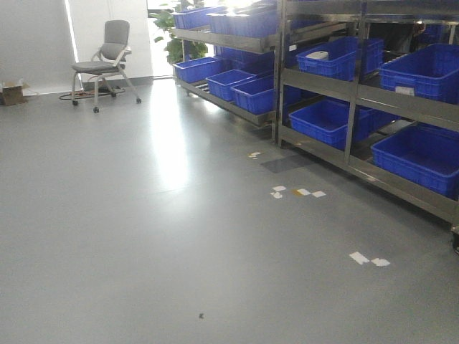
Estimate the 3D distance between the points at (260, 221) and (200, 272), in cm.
45.7
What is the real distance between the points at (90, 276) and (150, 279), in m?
0.251
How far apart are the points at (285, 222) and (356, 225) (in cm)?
34.1
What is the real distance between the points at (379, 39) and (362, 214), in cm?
173.9
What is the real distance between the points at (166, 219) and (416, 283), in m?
1.137
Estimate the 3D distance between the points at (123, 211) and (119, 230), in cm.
19.3
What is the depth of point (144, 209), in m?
1.906
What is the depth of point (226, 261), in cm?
148.2
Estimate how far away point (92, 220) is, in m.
1.854
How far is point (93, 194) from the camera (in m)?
2.078
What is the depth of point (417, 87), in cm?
155.4
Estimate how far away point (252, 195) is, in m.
2.050
